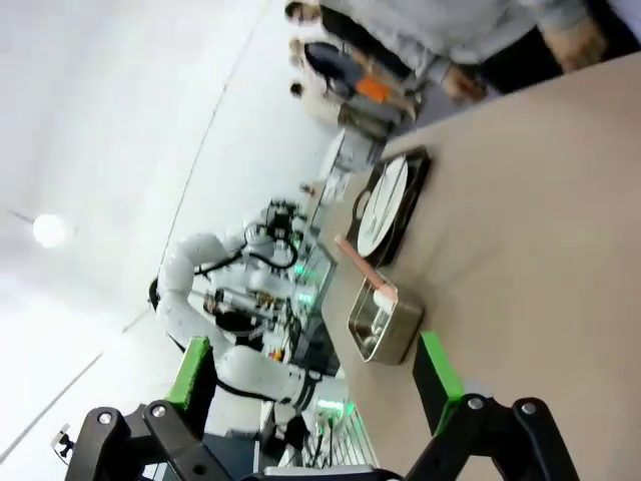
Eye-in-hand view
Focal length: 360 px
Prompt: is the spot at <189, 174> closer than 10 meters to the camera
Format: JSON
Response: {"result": true}

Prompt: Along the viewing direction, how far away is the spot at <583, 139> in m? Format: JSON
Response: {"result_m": 0.31}

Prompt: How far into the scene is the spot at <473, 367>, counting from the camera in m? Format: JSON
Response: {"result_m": 0.38}

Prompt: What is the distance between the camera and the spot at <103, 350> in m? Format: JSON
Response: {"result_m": 3.43}

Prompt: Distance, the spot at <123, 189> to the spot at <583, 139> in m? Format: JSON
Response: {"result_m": 4.70}

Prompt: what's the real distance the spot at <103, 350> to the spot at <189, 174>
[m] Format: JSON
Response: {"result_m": 2.33}

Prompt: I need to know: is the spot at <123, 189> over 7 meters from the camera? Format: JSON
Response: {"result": false}

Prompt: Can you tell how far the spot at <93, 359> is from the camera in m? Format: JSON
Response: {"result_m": 3.22}

